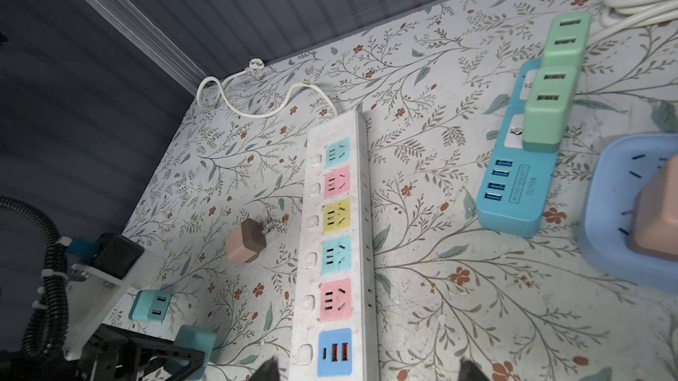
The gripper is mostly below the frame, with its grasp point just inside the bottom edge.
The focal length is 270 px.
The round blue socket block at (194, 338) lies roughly 280 mm from the fingertips.
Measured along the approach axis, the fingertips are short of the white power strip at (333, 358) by 93 mm.
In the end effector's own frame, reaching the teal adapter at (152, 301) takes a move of 308 mm left, 184 mm down and 239 mm forward.
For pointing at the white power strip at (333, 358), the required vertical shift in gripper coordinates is down.
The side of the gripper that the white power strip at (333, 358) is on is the left.
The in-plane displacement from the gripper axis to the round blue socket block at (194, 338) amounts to 185 mm left and 150 mm down.
